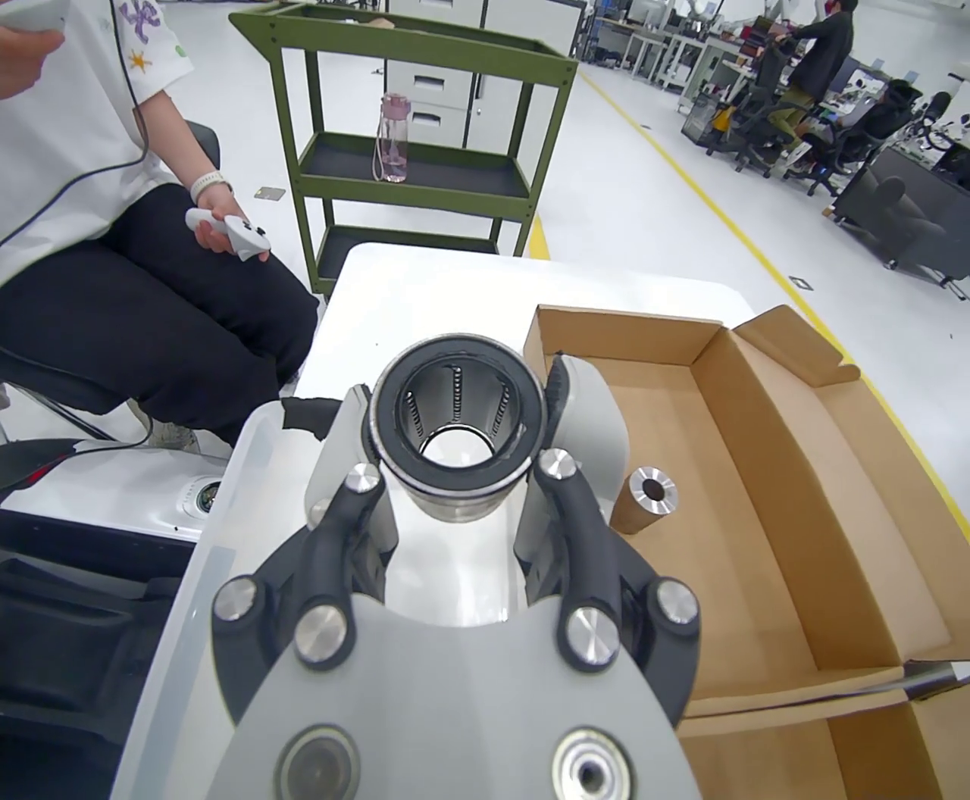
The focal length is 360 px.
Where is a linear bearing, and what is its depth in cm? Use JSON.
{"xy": [454, 492], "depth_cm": 9.7}
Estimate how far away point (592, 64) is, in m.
4.51
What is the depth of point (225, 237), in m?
0.52
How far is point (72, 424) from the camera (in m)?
0.62
